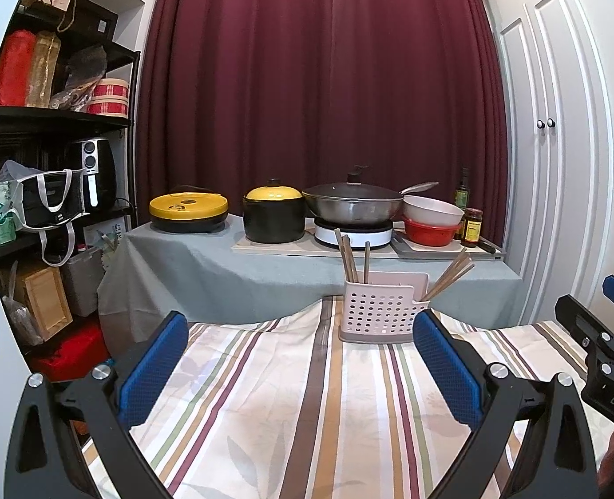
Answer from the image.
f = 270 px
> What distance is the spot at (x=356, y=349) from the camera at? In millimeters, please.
539 mm
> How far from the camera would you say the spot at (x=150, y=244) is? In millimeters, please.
776 mm
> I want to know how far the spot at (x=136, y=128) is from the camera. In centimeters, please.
103.5 cm
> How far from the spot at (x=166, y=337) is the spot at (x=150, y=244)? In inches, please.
32.4 in
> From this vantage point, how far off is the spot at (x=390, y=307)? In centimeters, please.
52.6 cm
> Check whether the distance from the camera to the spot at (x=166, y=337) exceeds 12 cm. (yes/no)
no
